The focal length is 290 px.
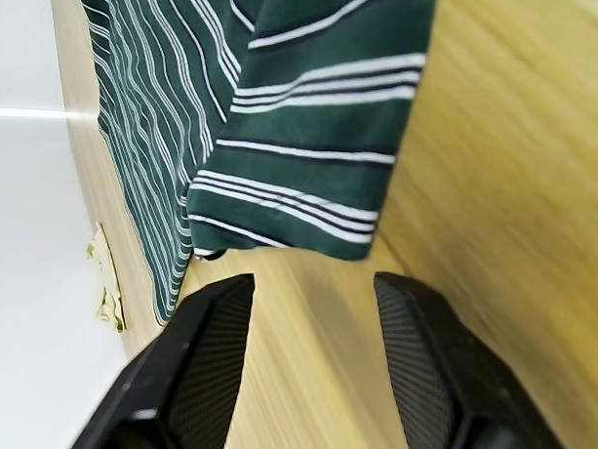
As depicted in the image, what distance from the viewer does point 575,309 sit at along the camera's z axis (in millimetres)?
65

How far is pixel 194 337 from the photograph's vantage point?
0.061 m

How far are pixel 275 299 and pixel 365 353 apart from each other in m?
0.060

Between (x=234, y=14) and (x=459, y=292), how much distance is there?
14.6 cm

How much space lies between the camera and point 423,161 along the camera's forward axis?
88mm

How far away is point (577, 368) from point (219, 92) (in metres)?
0.177

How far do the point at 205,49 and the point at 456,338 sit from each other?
176mm

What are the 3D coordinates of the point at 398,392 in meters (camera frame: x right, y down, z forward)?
(0.027, 0.045, 0.075)

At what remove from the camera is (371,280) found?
0.350ft

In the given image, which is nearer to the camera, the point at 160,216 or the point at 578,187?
the point at 578,187

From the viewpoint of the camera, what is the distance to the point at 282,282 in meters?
0.151

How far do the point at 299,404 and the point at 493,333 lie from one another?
11.3 cm

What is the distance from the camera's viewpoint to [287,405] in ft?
0.531

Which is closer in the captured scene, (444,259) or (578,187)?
(578,187)

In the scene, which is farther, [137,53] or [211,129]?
[137,53]

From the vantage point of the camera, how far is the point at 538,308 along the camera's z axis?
7.0 cm

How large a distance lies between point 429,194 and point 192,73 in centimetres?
15.8

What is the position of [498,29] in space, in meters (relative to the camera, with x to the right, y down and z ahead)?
(0.047, -0.046, 0.071)

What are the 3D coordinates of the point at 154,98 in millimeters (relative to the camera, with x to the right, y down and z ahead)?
(-111, -97, 240)

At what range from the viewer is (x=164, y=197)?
25.5 centimetres

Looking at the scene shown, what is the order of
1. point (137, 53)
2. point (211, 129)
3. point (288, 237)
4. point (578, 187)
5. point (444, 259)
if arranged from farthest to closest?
point (137, 53) > point (211, 129) > point (288, 237) > point (444, 259) > point (578, 187)

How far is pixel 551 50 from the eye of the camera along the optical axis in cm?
6.4

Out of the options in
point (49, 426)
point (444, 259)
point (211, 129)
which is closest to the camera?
point (444, 259)
